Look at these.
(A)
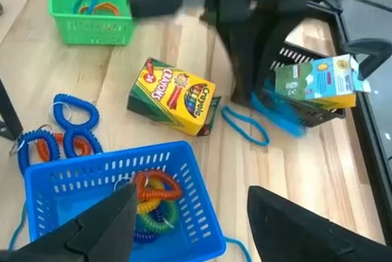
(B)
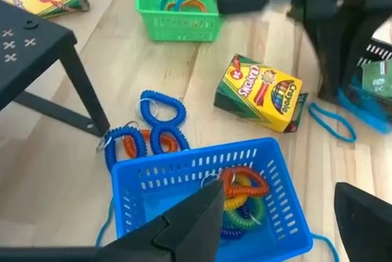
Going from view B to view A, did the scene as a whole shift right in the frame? No
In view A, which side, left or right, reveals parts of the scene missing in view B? Right
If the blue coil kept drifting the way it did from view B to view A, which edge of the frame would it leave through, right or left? Left
